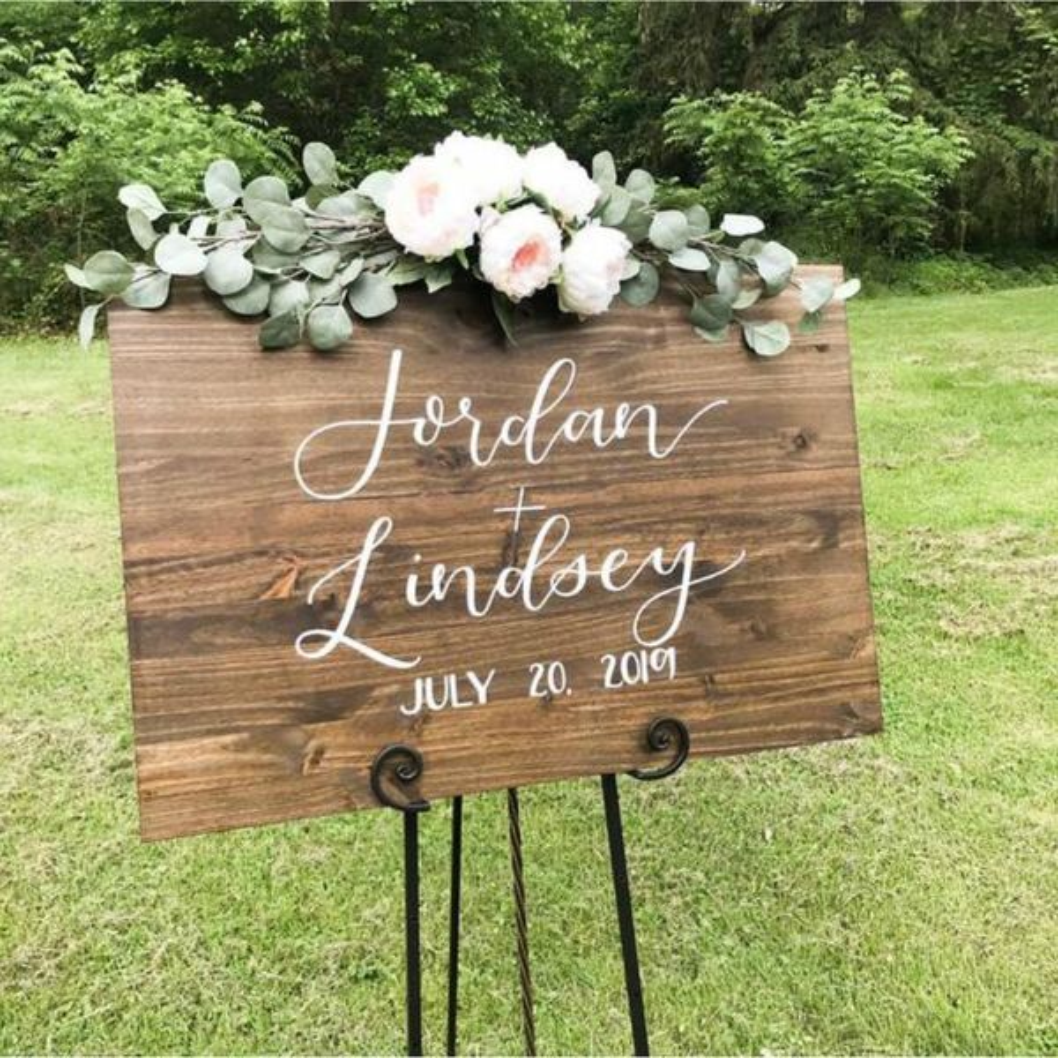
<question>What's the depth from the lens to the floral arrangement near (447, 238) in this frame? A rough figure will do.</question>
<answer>around 185 cm</answer>
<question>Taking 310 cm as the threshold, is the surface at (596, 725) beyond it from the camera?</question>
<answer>nope</answer>
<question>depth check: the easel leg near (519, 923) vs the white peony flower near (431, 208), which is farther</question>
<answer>the easel leg</answer>
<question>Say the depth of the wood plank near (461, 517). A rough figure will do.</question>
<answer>around 193 cm</answer>
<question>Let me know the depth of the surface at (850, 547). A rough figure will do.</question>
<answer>around 209 cm</answer>
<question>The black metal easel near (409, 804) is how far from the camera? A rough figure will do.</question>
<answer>around 189 cm</answer>
